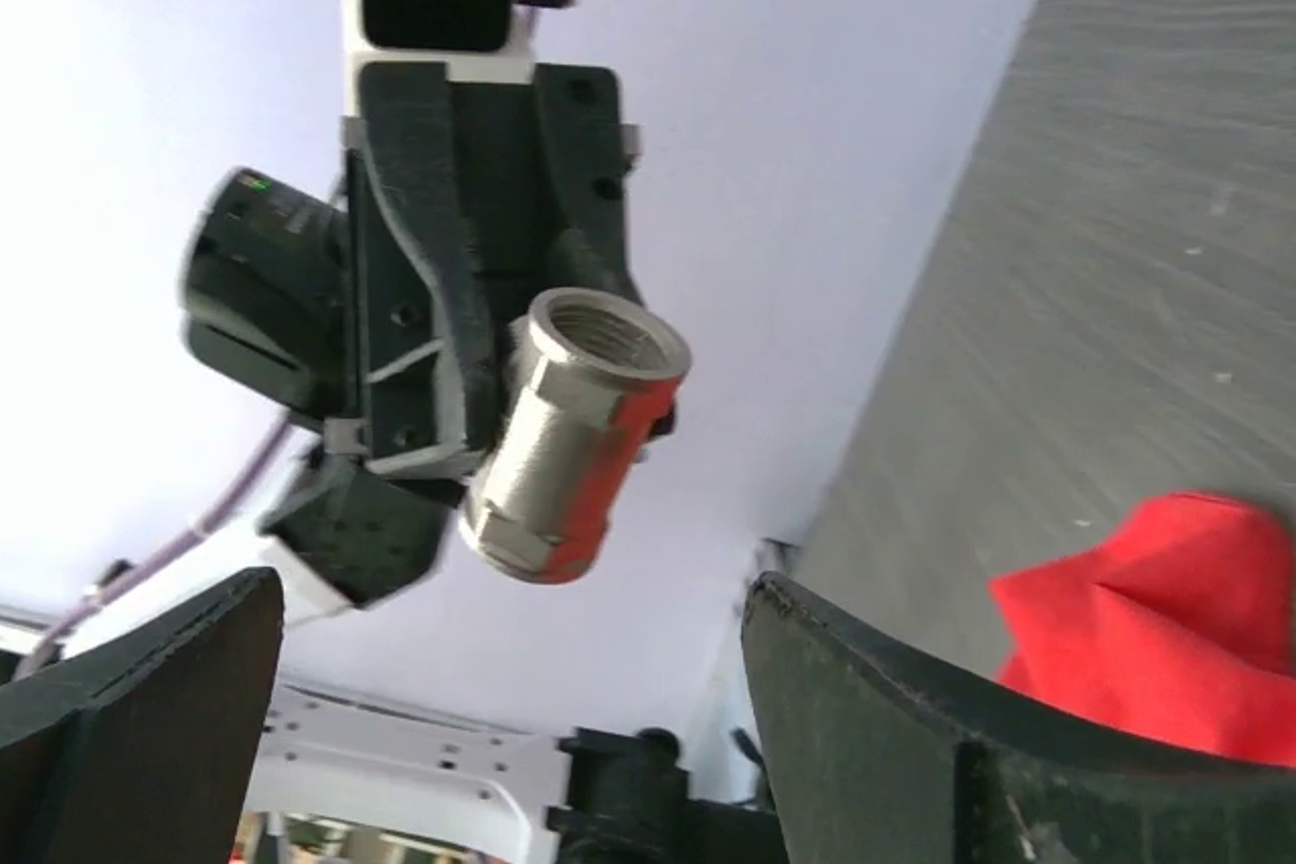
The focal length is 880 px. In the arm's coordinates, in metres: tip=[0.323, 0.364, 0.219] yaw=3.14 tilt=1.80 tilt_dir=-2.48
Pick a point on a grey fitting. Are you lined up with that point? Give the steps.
Grey fitting: pixel (602, 355)
Spot straight below the gripper: (507, 588)
Gap right in the image ≈ 0.040 m
Gap up in the image ≈ -0.015 m (measured in the arm's xy plane; from this camera angle, the point appears above the landing spot)
Image right, in the arm's axes = (cos(yaw), sin(yaw)) = (cos(3.14), sin(3.14)) = (-1.000, 0.002)
Image up, in the arm's axes = (-sin(yaw), cos(yaw)) = (-0.002, -1.000)
Move = gap right × image right + gap up × image up = 0.040 × (-1.000, 0.002) + (-0.015) × (-0.002, -1.000) = (-0.040, 0.015) m
New position = tip + move = (0.323, 0.364) + (-0.040, 0.015) = (0.283, 0.379) m
Distance to move = √((-0.040)² + 0.015²) = 0.043 m
Lined up (within 0.02 m)? 0.043 ≥ 0.02, so no
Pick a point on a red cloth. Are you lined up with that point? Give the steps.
Red cloth: pixel (1151, 622)
Spot straight below the gripper: (507, 588)
Gap right in the image ≈ 0.035 m
Gap up in the image ≈ 0.088 m (measured in the arm's xy plane; from this camera angle, the point appears below the landing spot)
Image right, in the arm's axes = (cos(yaw), sin(yaw)) = (cos(3.14), sin(3.14)) = (-1.000, 0.002)
Image up, in the arm's axes = (-sin(yaw), cos(yaw)) = (-0.002, -1.000)
Move = gap right × image right + gap up × image up = 0.035 × (-1.000, 0.002) + 0.088 × (-0.002, -1.000) = (-0.035, -0.088) m
New position = tip + move = (0.323, 0.364) + (-0.035, -0.088) = (0.288, 0.276) m
Distance to move = √((-0.035)² + (-0.088)²) = 0.095 m
Lined up (within 0.02 m)? 0.095 ≥ 0.02, so no
